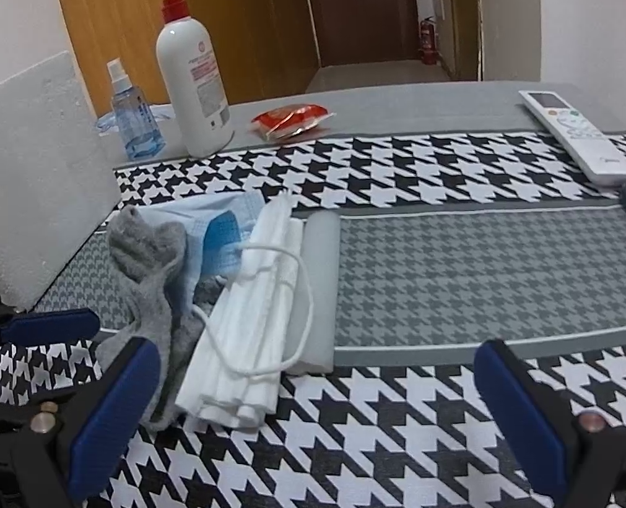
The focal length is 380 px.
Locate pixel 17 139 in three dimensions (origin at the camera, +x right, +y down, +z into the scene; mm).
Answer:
(-225, -83, 213)

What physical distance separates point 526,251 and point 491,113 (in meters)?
0.221

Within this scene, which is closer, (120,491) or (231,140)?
(120,491)

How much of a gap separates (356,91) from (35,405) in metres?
0.470

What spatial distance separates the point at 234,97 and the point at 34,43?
1.002 m

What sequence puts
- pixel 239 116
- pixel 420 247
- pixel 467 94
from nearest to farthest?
pixel 420 247, pixel 467 94, pixel 239 116

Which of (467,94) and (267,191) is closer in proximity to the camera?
(267,191)

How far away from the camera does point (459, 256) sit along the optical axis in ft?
0.680

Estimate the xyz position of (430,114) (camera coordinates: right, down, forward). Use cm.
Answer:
(12.5, -14.7, 36.9)

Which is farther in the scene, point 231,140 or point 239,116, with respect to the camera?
point 239,116

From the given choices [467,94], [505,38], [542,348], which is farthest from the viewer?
[505,38]

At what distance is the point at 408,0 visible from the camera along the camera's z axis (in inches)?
116.54

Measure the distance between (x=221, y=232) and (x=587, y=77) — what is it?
1387 millimetres

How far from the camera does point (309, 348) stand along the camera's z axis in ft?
0.555

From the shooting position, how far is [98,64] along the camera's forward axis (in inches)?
52.01

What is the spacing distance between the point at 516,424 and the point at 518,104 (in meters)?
0.396

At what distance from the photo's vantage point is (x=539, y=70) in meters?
1.012

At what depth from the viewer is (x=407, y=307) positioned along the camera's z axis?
0.187 metres

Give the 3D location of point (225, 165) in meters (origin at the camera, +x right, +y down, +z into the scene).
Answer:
(-0.086, -0.085, 0.355)

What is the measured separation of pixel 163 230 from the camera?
0.170 m

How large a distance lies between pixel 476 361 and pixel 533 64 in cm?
137.3

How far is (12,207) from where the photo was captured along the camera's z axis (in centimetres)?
21.6

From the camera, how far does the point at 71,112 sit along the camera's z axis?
0.872ft
